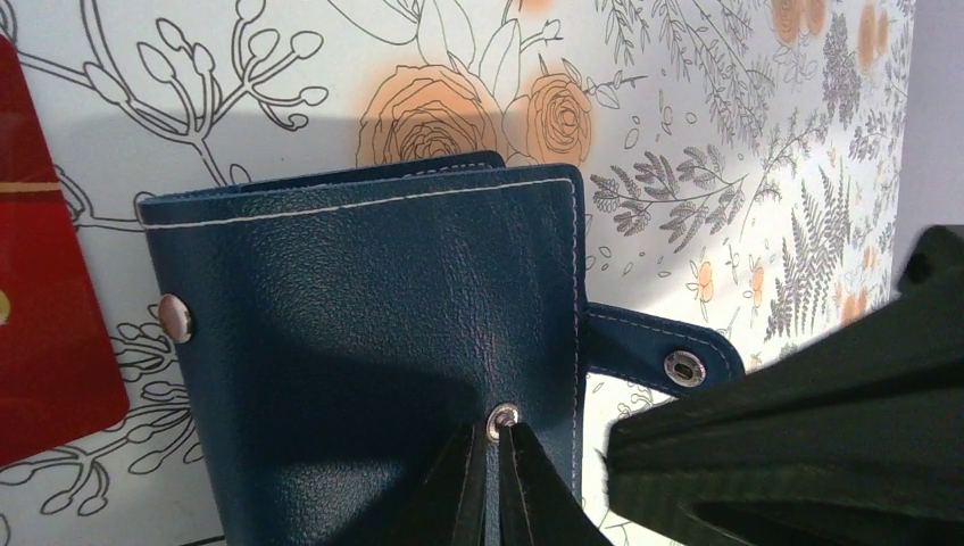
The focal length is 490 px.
Input: how far is the red card seen at (61, 383) away from the gripper tips
(a) 104 millimeters
(b) 69 millimeters
Output: b
Input: I want to know the distance between the gripper fingertips and the wallet seen at (380, 313).
(a) 91 millimeters
(b) 57 millimeters
(c) 23 millimeters
(d) 36 millimeters
Output: d
Input: gripper cam: up or down to line up with the little silver snap seen at (172, 309)?
(a) up
(b) down
Output: a
Input: How far laterally do the gripper fingers have to travel to be aligned with the little silver snap seen at (172, 309)?
(a) 43 millimeters to the left
(b) 43 millimeters to the right
Output: a
